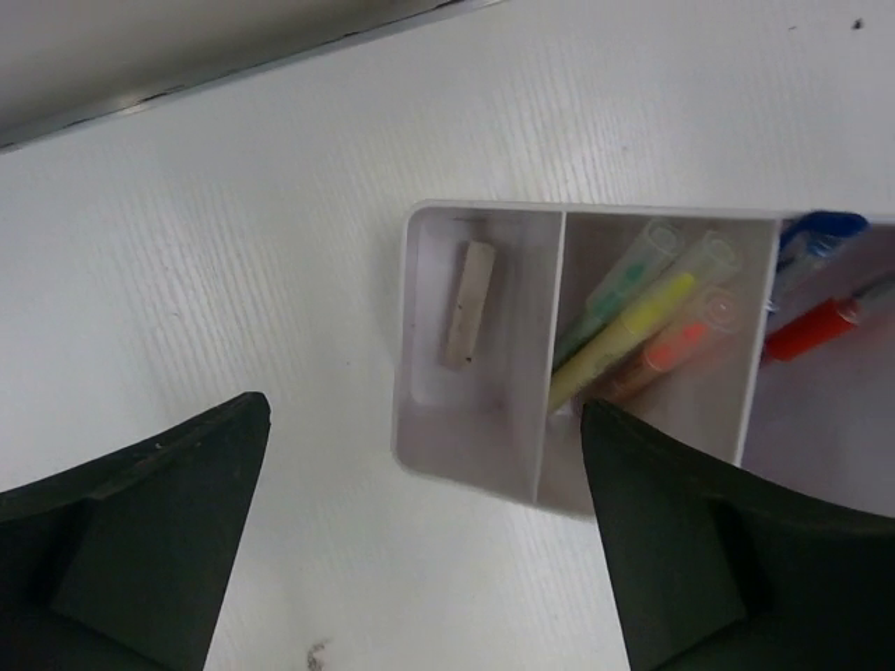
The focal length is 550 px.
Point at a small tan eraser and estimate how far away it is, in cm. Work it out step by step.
Position in the image: (480, 255)
Opposite edges: (455, 369), (482, 243)
Size in the image = sqrt((482 - 455)^2 + (369 - 243)^2) = 129 px
Physical size: about 5.9 cm
Depth = focal length * physical size / size in the image = 550 * 5.9 / 129 = 25.2 cm
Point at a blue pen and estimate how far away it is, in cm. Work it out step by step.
Position in the image: (815, 236)
Opposite edges: (786, 230), (820, 268)
Size in the image = sqrt((820 - 786)^2 + (268 - 230)^2) = 51 px
Physical size: about 1.2 cm
Depth = focal length * physical size / size in the image = 550 * 1.2 / 51 = 12.9 cm
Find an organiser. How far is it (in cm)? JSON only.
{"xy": [473, 427], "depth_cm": 24.0}
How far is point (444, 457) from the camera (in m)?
0.20
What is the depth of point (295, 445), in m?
0.26
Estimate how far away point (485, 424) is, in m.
0.25
